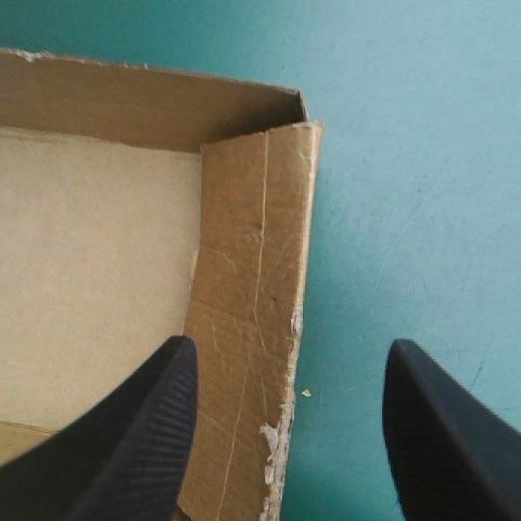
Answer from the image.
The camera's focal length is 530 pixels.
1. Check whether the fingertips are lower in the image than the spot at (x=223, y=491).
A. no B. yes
A
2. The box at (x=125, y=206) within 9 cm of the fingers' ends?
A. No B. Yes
A
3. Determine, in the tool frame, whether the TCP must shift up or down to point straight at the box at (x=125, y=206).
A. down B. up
A
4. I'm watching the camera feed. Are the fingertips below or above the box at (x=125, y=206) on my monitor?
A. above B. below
B
